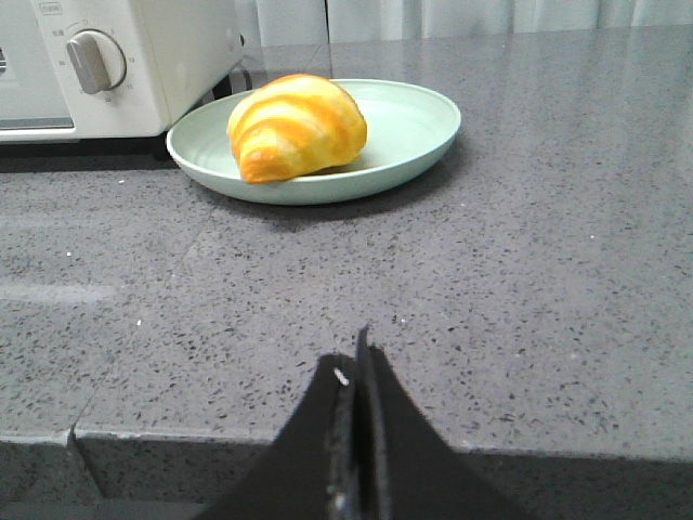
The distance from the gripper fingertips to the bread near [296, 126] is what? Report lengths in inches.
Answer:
7.6
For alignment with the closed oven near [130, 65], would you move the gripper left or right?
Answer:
left
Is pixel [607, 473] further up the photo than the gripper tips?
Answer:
no
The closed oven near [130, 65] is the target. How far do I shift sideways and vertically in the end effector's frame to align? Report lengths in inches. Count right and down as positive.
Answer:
-5.4, -2.3
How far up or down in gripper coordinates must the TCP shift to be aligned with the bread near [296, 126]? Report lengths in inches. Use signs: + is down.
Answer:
-1.3
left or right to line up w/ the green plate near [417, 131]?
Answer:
right
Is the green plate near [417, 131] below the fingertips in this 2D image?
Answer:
no
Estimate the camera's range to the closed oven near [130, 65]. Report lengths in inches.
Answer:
13.2
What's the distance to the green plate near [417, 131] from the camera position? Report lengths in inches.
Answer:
15.2
